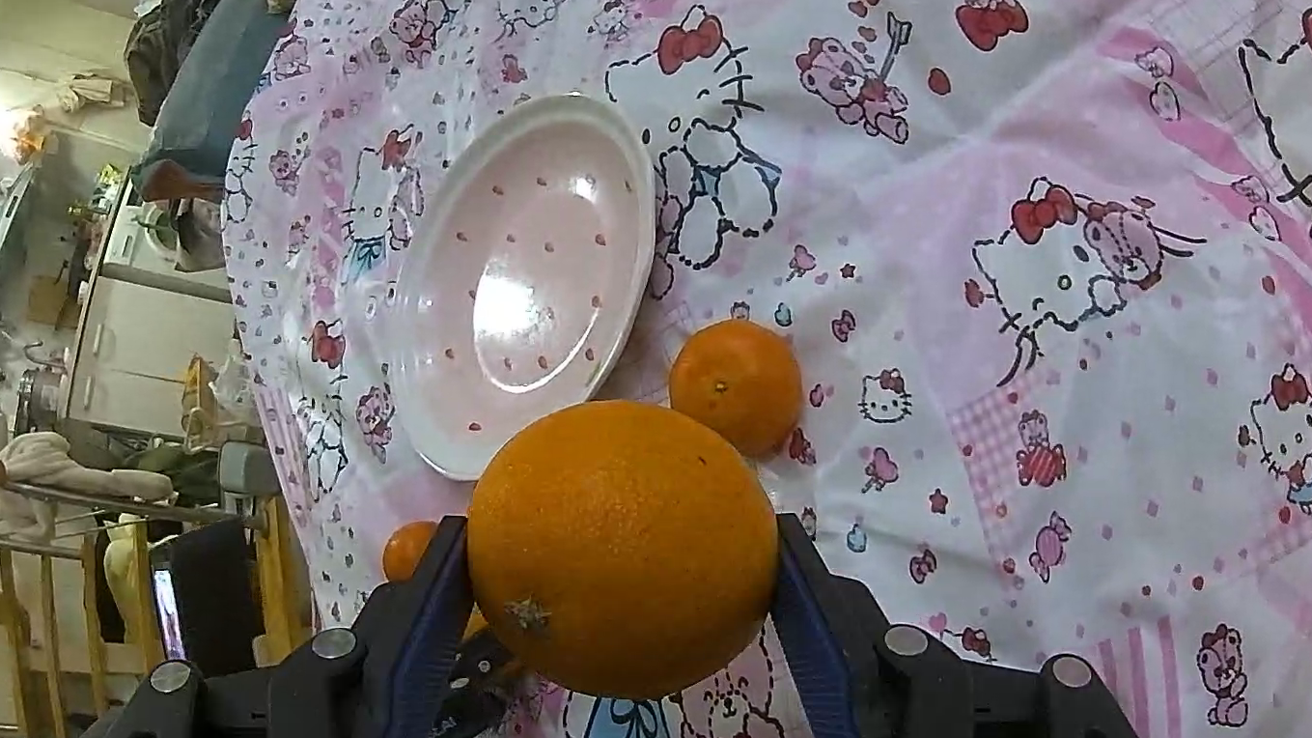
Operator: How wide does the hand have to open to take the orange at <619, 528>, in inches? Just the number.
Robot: 2.1
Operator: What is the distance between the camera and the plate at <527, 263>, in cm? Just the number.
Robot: 31.4
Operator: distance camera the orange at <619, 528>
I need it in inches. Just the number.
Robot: 3.6
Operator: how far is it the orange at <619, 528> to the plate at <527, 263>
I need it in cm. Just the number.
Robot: 24.4
